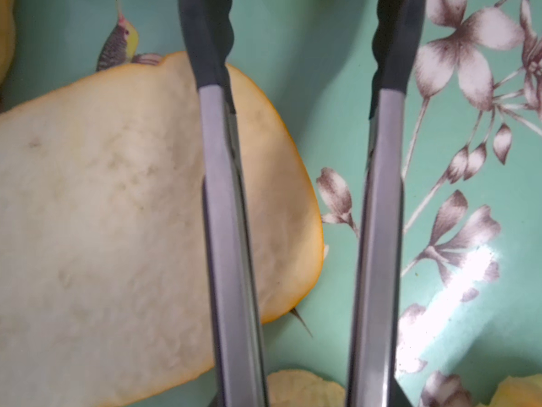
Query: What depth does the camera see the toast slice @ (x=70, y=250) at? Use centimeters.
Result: Around 11.9 centimeters
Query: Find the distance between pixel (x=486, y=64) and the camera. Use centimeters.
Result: Around 12.0 centimeters
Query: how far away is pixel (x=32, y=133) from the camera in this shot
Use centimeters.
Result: Around 12.1 centimeters
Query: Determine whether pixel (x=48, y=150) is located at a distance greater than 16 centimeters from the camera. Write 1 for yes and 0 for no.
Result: 0
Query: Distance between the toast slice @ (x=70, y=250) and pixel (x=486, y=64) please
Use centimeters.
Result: Around 17.5 centimeters
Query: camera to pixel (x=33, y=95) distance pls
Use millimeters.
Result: Around 138 millimeters
